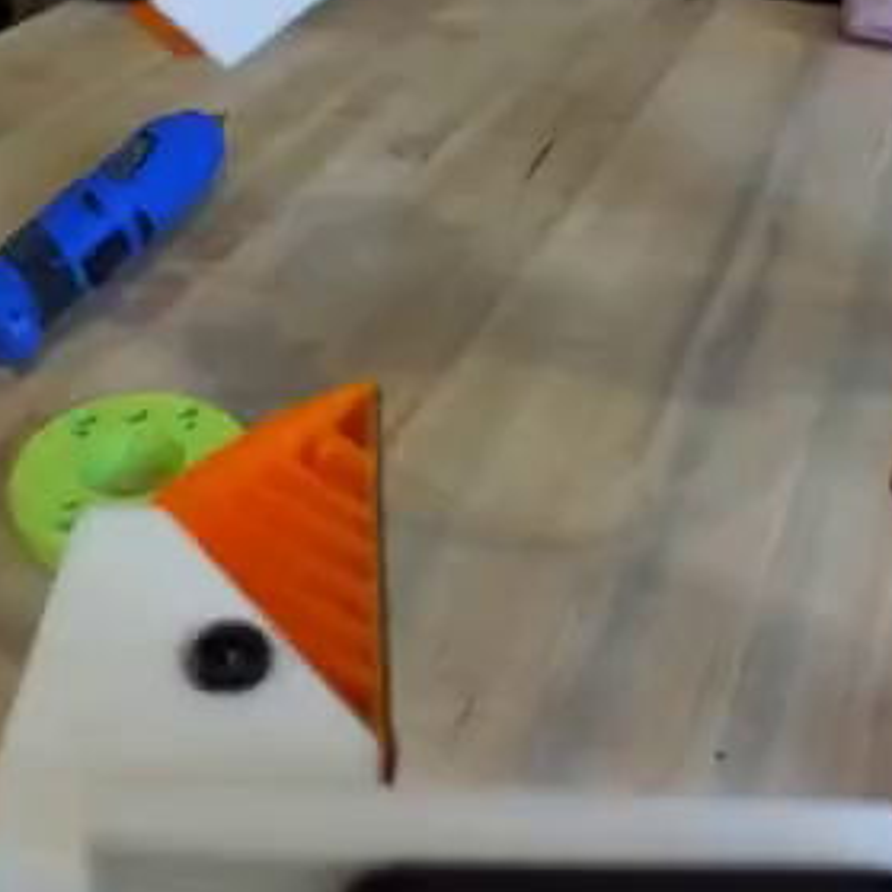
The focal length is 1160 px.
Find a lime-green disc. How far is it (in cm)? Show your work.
Location: (103, 455)
Edge pixels: (15, 520), (190, 396)
Apparent size = √((190 - 15)² + (520 - 396)²) = 214 px
Actual size ≈ 8.2 cm
Distance from the camera = focal length × actual size / apparent size = 1160 × 8.2 / 214 = 44.4 cm
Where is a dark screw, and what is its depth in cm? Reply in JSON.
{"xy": [231, 647], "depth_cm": 11.6}
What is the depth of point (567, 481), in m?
0.44
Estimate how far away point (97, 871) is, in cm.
9.2
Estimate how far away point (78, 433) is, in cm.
43.3
